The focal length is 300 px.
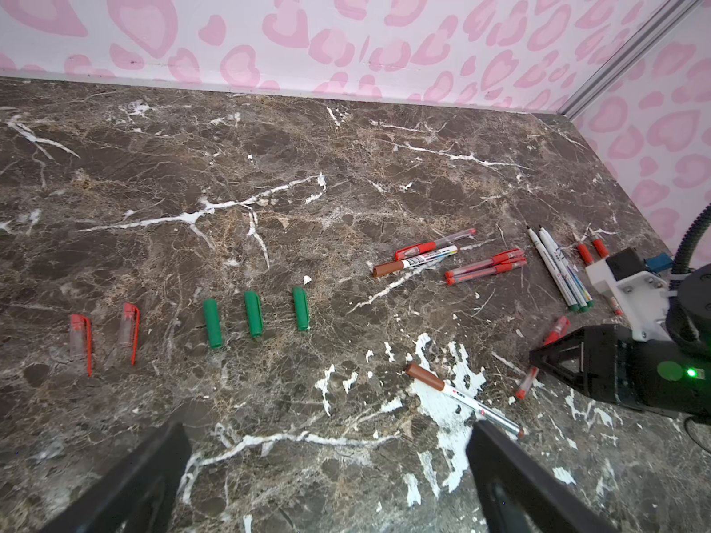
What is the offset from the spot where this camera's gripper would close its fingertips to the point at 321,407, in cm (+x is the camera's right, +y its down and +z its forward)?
(-2.3, 7.4, 18.8)

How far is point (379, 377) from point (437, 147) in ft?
1.263

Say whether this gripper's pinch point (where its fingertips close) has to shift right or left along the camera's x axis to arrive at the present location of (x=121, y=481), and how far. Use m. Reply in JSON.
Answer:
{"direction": "left", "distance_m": 0.043}

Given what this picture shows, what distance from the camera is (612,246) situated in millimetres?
585

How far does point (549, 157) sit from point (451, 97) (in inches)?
8.96

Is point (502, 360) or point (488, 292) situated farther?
point (488, 292)

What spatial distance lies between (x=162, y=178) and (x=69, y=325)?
169 millimetres

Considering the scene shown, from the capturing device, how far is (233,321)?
0.928 feet

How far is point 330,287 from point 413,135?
12.57 inches

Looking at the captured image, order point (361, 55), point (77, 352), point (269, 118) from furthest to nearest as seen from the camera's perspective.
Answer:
point (361, 55) → point (269, 118) → point (77, 352)

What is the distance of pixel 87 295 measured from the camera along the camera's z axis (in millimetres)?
244

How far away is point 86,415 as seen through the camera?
211 mm

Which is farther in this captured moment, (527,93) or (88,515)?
(527,93)

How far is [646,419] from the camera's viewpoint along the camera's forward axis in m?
0.430

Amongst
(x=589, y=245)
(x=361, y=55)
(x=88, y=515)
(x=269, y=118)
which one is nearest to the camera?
(x=88, y=515)

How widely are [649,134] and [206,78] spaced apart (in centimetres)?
87.4

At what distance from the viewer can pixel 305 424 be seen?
26.9 centimetres

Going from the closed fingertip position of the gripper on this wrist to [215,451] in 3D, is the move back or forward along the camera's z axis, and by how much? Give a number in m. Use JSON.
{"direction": "forward", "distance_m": 0.141}

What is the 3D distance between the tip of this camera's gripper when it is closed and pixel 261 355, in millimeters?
205

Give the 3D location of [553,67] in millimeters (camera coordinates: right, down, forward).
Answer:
(404, -384, 663)

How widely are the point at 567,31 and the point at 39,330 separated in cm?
88.3

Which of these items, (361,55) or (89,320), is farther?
(361,55)

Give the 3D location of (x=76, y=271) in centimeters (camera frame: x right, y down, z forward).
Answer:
(-25.6, 0.4, 24.8)

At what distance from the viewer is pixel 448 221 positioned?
0.458 metres

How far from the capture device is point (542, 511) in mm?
68

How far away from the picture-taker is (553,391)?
1.287 ft

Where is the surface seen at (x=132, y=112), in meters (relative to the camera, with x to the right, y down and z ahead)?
(-0.275, -0.178, 0.340)
